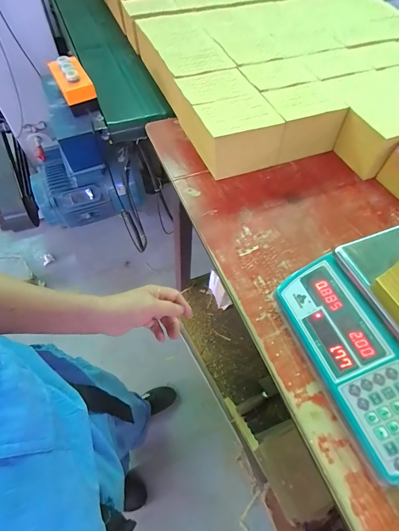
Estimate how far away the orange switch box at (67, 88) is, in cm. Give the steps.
Edges: (60, 56), (84, 102)
Actual span: about 12.7 cm
Span in pixels = sqrt((84 - 60)^2 + (102 - 56)^2) = 52 px
Focal length: about 300 px
Depth = focal length * actual span / span in pixels = 300 * 12.7 / 52 = 73.3 cm
